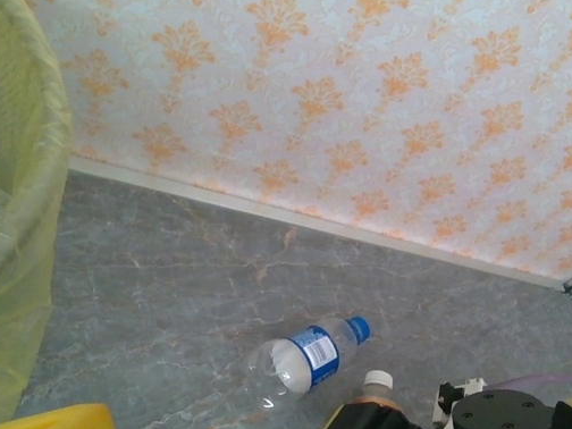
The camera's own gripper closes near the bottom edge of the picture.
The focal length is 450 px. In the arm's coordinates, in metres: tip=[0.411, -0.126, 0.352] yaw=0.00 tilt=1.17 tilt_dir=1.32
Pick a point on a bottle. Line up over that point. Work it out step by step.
Bottle: pixel (289, 366)
Spot straight below the gripper: below the picture
Error right in the picture: about 0.108 m
Error up in the picture: about 0.143 m
Picture right, in the arm's axes = (cos(yaw), sin(yaw)) = (cos(0.00), sin(0.00)) = (1.000, 0.000)
Picture up, in the arm's axes = (-sin(yaw), cos(yaw)) = (0.000, 1.000)
Move = error right * picture right + error up * picture up = 0.108 * (1.000, 0.000) + 0.143 * (0.000, 1.000) = (0.108, 0.143) m
New position = tip + move = (0.411, -0.126) + (0.108, 0.143) = (0.519, 0.017) m
Distance to move = sqrt(0.108^2 + 0.143^2) = 0.179 m
Already lined up (within 0.02 m)? 0.179 >= 0.02, so no
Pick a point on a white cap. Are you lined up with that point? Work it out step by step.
White cap: pixel (376, 377)
Spot straight below the gripper: below the picture
Error right in the picture: about 0.219 m
Error up in the picture: about 0.161 m
Picture right, in the arm's axes = (cos(yaw), sin(yaw)) = (cos(0.00), sin(0.00)) = (1.000, 0.000)
Picture up, in the arm's axes = (-sin(yaw), cos(yaw)) = (0.000, 1.000)
Move = error right * picture right + error up * picture up = 0.219 * (1.000, 0.000) + 0.161 * (0.000, 1.000) = (0.219, 0.161) m
New position = tip + move = (0.411, -0.126) + (0.219, 0.161) = (0.630, 0.035) m
Distance to move = sqrt(0.219^2 + 0.161^2) = 0.272 m
Lined up (within 0.02 m)? 0.272 >= 0.02, so no
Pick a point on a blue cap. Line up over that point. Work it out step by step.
Blue cap: pixel (360, 327)
Spot straight below the gripper: below the picture
Error right in the picture: about 0.199 m
Error up in the picture: about 0.215 m
Picture right, in the arm's axes = (cos(yaw), sin(yaw)) = (cos(0.00), sin(0.00)) = (1.000, 0.000)
Picture up, in the arm's axes = (-sin(yaw), cos(yaw)) = (0.000, 1.000)
Move = error right * picture right + error up * picture up = 0.199 * (1.000, 0.000) + 0.215 * (0.000, 1.000) = (0.199, 0.215) m
New position = tip + move = (0.411, -0.126) + (0.199, 0.215) = (0.610, 0.089) m
Distance to move = sqrt(0.199^2 + 0.215^2) = 0.293 m
Already lined up (within 0.02 m)? 0.293 >= 0.02, so no
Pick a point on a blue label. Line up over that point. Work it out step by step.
Blue label: pixel (320, 352)
Spot straight below the gripper: below the picture
Error right in the picture: about 0.140 m
Error up in the picture: about 0.163 m
Picture right, in the arm's axes = (cos(yaw), sin(yaw)) = (cos(0.00), sin(0.00)) = (1.000, 0.000)
Picture up, in the arm's axes = (-sin(yaw), cos(yaw)) = (0.000, 1.000)
Move = error right * picture right + error up * picture up = 0.140 * (1.000, 0.000) + 0.163 * (0.000, 1.000) = (0.140, 0.163) m
New position = tip + move = (0.411, -0.126) + (0.140, 0.163) = (0.551, 0.037) m
Distance to move = sqrt(0.140^2 + 0.163^2) = 0.215 m
Already lined up (within 0.02 m)? 0.215 >= 0.02, so no
